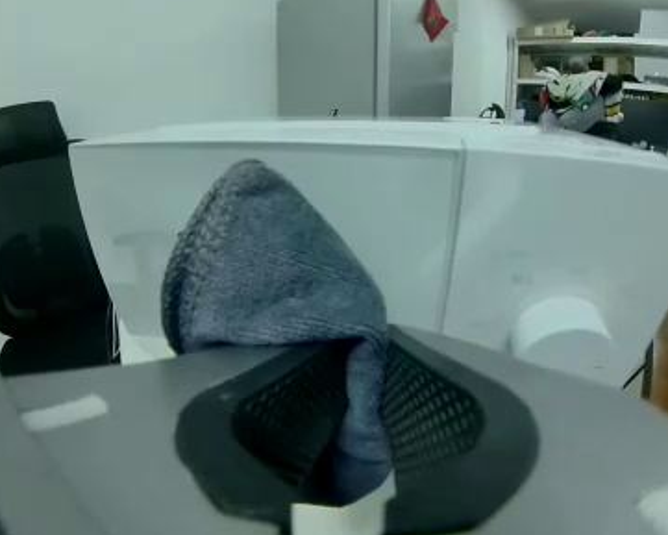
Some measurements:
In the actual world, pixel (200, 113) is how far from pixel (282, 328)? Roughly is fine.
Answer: 45 inches.
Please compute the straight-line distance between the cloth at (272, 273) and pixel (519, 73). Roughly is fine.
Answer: 133 inches.
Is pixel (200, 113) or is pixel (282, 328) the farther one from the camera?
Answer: Pixel (200, 113).
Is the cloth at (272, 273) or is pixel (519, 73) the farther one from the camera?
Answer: Pixel (519, 73).
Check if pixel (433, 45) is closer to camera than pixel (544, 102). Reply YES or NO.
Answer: YES.
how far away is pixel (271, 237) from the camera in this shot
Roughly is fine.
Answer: 4 inches.
